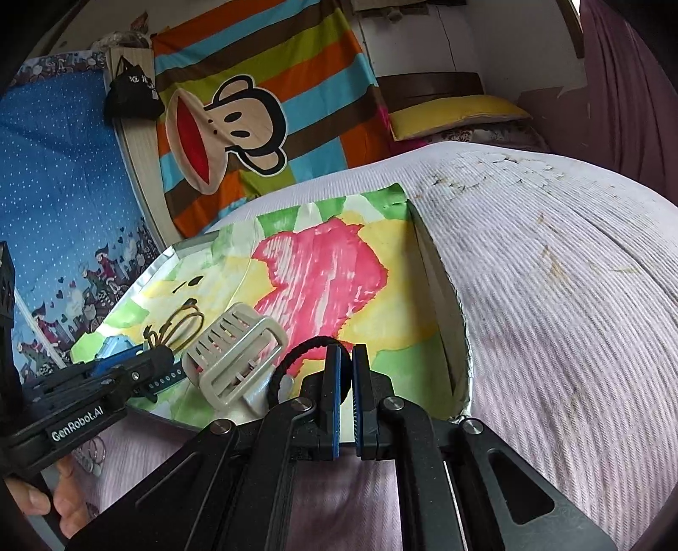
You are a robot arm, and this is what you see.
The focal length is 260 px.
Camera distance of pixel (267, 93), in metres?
1.128 metres or so.
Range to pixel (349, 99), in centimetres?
It's about 109.3 centimetres away.
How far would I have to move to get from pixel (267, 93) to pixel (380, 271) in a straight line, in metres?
It's about 1.472 metres.
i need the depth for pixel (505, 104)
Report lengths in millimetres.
778 millimetres from the camera.
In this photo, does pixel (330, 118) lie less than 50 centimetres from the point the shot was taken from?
nope
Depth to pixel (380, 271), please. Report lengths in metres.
Pixel (380, 271) sits about 0.221 metres away.
